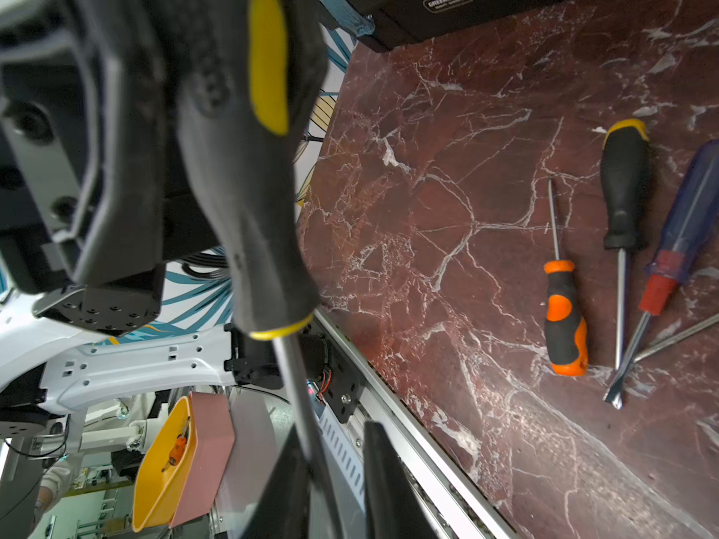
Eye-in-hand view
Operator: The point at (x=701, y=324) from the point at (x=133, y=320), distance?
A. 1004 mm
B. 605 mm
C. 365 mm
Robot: C
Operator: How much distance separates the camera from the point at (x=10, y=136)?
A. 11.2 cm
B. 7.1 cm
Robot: B
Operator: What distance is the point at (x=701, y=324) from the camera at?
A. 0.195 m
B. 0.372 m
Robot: A
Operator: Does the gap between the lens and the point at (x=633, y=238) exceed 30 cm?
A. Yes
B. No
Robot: B
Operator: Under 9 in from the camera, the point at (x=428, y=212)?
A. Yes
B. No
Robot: B
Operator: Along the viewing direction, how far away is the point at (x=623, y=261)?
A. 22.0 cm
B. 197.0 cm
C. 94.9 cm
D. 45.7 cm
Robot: A
